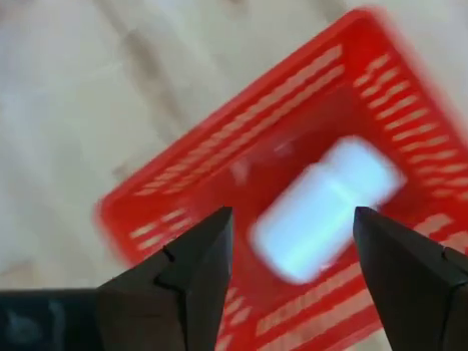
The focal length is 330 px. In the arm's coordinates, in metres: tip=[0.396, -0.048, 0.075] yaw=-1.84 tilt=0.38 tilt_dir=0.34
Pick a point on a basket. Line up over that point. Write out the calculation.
Basket: pixel (354, 120)
Spot straight below the gripper: (317, 199)
Gap right in the image ≈ 0.019 m
Gap up in the image ≈ 0.041 m
Image right, in the arm's axes = (cos(yaw), sin(yaw)) = (cos(-1.84), sin(-1.84)) = (-0.266, -0.964)
Image up, in the arm's axes = (-sin(yaw), cos(yaw)) = (0.964, -0.266)
Move = gap right × image right + gap up × image up = 0.019 × (-0.266, -0.964) + 0.041 × (0.964, -0.266) = (0.034, -0.029) m
Target = tip + move = (0.396, -0.048) + (0.034, -0.029) = (0.430, -0.077) m
Distance to move = √(0.034² + (-0.029)²) = 0.045 m
Lined up before the move (within 0.02 m)? 0.045 ≥ 0.02, so no
